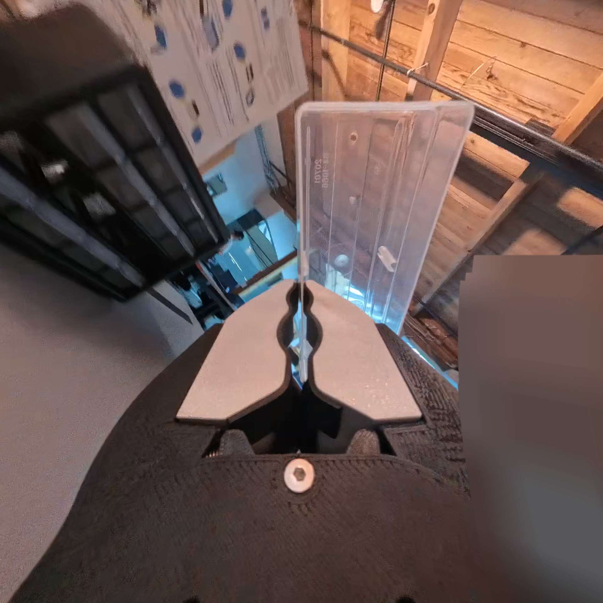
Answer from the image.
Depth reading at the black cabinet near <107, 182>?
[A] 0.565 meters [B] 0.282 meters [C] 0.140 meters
[B] 0.282 meters
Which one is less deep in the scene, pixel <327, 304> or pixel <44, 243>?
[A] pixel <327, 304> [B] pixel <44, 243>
[A] pixel <327, 304>
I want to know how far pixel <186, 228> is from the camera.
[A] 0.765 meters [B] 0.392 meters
[B] 0.392 meters
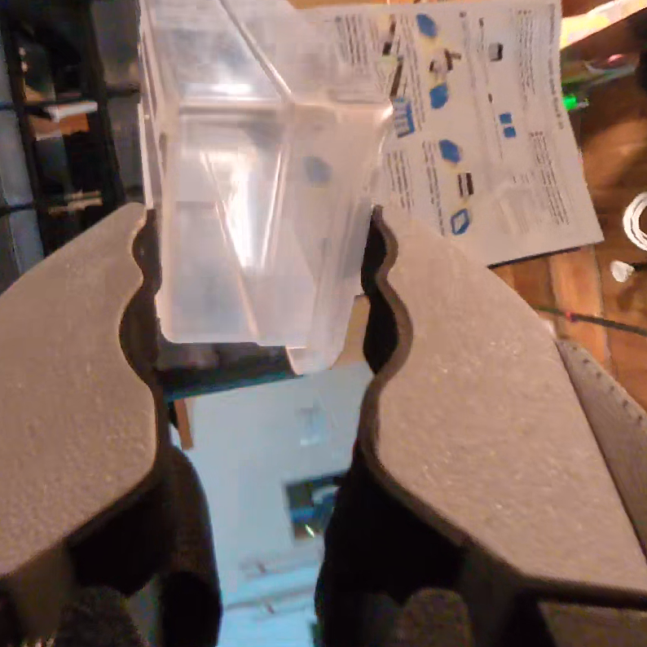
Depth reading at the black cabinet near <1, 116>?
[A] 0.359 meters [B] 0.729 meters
[A] 0.359 meters
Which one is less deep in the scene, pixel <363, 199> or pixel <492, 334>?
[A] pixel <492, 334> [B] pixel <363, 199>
[A] pixel <492, 334>
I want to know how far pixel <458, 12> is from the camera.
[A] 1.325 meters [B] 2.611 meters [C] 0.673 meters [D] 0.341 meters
[C] 0.673 meters
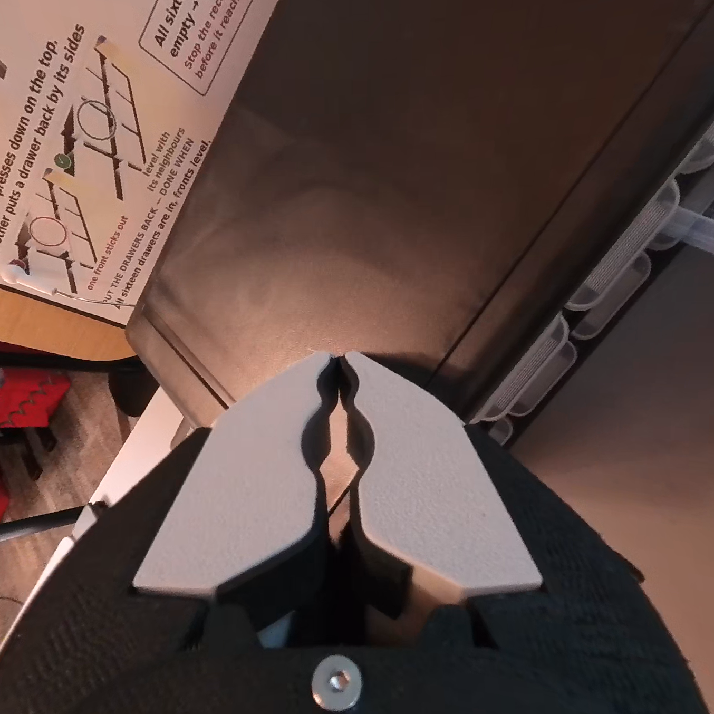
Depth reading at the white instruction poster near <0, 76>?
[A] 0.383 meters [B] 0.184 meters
[B] 0.184 meters
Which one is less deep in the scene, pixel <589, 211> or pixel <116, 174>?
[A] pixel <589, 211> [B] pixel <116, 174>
[A] pixel <589, 211>
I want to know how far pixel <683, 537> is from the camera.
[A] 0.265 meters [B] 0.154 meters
[A] 0.265 meters
